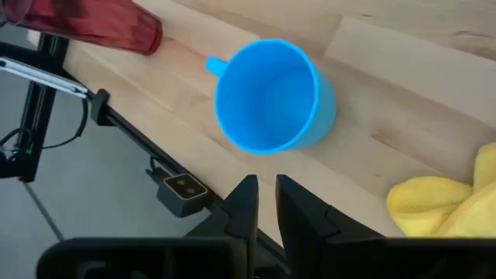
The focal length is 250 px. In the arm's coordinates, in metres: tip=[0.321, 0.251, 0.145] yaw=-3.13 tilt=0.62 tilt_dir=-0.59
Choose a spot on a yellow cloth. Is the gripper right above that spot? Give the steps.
Yellow cloth: pixel (442, 197)
Spot straight below the gripper: (339, 158)
Offset right in the picture: about 0.082 m
Offset up in the picture: about -0.028 m
Picture right, in the arm's axes = (cos(yaw), sin(yaw)) = (cos(-3.13), sin(-3.13)) = (-1.000, -0.012)
Picture up, in the arm's axes = (-sin(yaw), cos(yaw)) = (0.012, -1.000)
Move = offset right * picture right + offset up * picture up = 0.082 * (-1.000, -0.012) + (-0.028) * (0.012, -1.000) = (-0.082, 0.027) m
New position = tip + move = (0.321, 0.251) + (-0.082, 0.027) = (0.239, 0.278) m
Distance to move = sqrt((-0.082)^2 + 0.027^2) = 0.086 m
Lined up (within 0.02 m)? 0.086 >= 0.02, so no
